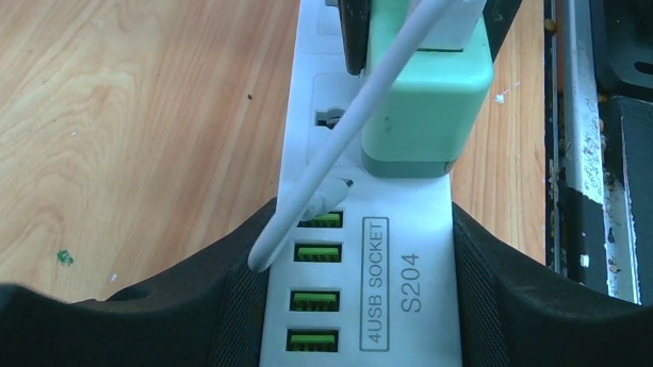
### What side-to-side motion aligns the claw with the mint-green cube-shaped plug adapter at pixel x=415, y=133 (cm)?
1.2 cm right

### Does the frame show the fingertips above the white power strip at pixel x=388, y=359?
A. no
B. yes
B

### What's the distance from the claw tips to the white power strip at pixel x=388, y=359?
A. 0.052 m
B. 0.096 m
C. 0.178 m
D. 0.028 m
A

